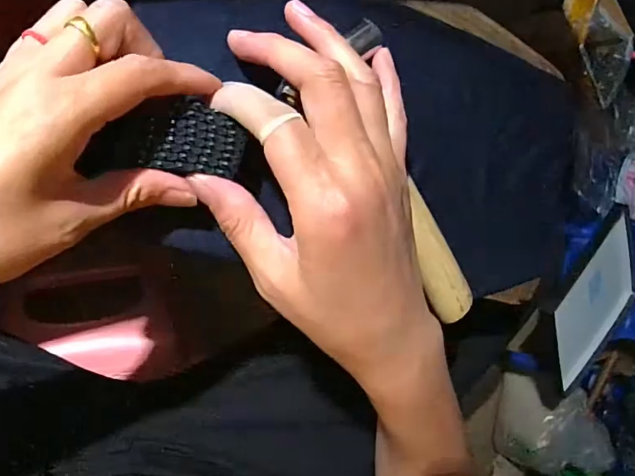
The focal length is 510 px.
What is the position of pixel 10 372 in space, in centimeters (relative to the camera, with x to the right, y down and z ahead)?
(-25.5, 11.5, 36.5)

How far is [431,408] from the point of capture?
0.822ft

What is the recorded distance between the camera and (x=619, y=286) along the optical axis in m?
0.94

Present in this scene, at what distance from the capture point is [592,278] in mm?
879

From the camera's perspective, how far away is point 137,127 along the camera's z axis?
18.1 centimetres

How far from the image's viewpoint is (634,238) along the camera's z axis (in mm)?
943

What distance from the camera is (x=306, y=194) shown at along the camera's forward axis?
18.9cm

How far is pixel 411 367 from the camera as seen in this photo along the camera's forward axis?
228 mm

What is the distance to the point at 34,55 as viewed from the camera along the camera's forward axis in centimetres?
15.4

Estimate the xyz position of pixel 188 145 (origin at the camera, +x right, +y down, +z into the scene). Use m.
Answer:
(-0.050, -0.037, 0.196)

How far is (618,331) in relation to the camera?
3.271 ft
